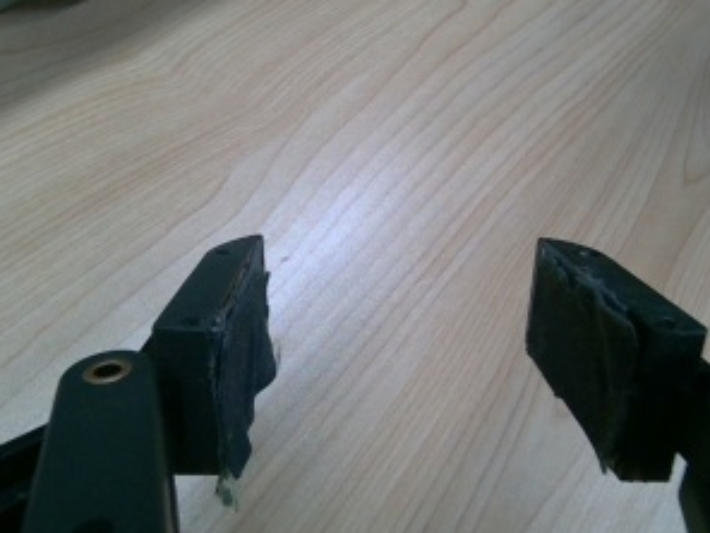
> Estimate, in the real 3D scene, the distance from the point at (483, 274) to the point at (665, 104). Measure in mm.
144
> Which of the point at (634, 502) and the point at (97, 44) is the camera farther from?
point at (97, 44)
> Need the closer of the point at (344, 126) and the point at (181, 361) to the camera.
point at (181, 361)
